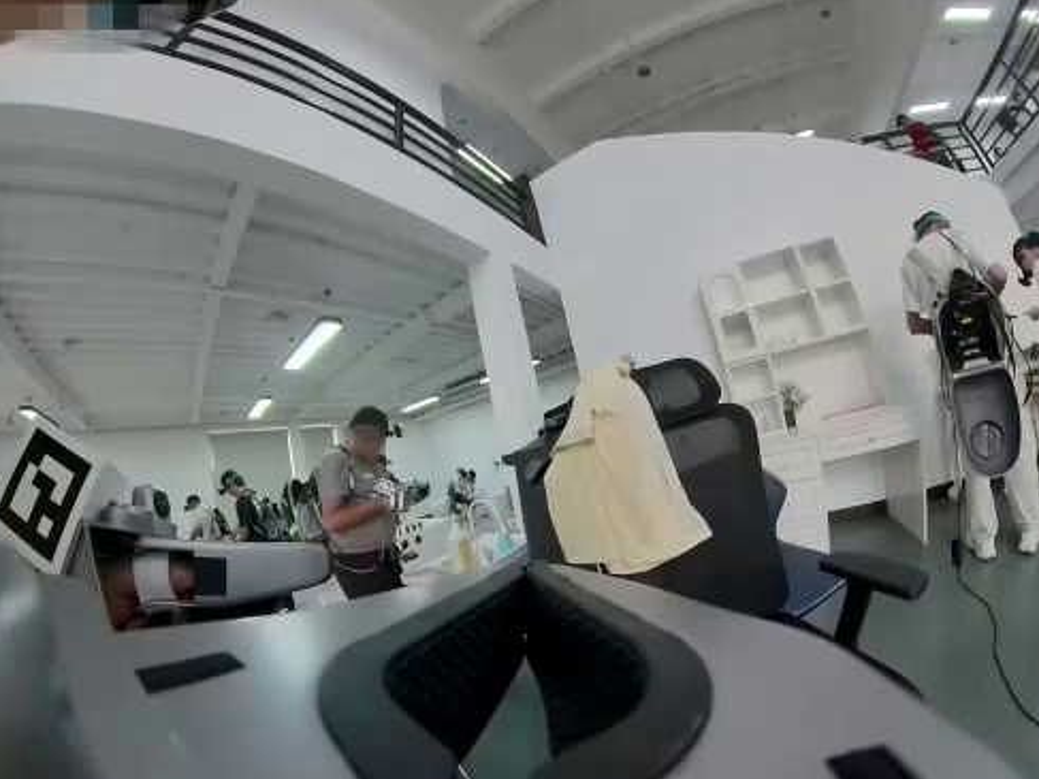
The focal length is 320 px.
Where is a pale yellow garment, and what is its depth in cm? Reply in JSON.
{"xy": [619, 504], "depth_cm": 65.6}
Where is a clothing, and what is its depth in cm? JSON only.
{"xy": [348, 481], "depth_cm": 140.0}
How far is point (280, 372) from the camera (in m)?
3.52
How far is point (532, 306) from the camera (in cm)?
345.3
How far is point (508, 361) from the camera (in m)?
1.97
